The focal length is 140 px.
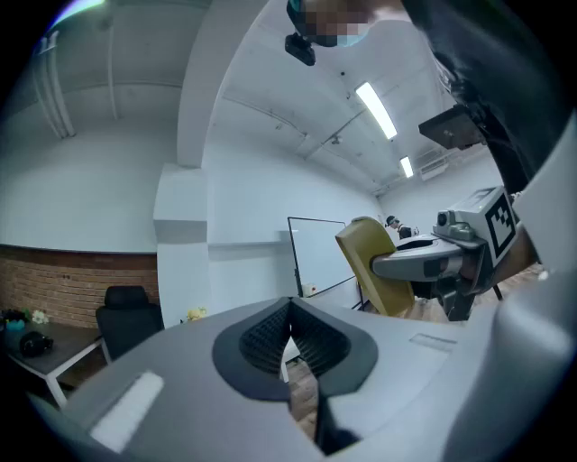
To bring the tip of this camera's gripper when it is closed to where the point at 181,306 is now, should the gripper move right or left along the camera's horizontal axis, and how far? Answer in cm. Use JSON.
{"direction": "left", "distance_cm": 82.8}

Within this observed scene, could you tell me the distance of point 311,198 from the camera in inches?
85.60

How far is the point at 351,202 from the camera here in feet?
10.012

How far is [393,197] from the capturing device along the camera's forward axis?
4.098m

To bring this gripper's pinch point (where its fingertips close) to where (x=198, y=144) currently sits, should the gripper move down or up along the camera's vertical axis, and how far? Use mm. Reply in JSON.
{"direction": "up", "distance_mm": 767}

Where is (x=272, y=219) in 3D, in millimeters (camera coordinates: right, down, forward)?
(-177, -142, 1592)

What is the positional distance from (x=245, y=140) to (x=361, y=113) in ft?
6.353

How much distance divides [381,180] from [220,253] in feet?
16.114

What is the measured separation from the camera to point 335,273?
173.0 centimetres

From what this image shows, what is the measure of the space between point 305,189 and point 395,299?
2161 millimetres

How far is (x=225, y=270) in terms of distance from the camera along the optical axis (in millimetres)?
1271

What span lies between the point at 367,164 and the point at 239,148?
10.392 feet

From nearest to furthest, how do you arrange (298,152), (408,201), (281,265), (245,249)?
1. (245,249)
2. (281,265)
3. (298,152)
4. (408,201)

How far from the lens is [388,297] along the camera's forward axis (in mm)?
133

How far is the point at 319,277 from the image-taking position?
5.058ft

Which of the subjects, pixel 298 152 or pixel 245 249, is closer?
pixel 245 249

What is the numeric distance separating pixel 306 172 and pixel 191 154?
1.842 metres

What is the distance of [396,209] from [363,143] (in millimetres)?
2932

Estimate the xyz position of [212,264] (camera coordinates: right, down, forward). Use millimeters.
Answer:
(-735, 323, 1211)

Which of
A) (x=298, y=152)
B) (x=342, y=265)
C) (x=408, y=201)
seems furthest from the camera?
(x=408, y=201)

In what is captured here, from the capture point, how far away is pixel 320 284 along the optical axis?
151.7 centimetres

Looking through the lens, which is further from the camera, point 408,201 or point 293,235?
point 408,201

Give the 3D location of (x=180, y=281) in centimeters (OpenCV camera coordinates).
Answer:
(-84.1, 38.9, 87.5)

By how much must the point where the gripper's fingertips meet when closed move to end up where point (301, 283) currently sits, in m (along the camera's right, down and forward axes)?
(0.136, 0.489, 1.251)

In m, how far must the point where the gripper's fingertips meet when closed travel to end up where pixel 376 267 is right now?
0.100

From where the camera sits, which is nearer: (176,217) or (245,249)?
(176,217)

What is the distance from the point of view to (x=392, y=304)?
0.130m
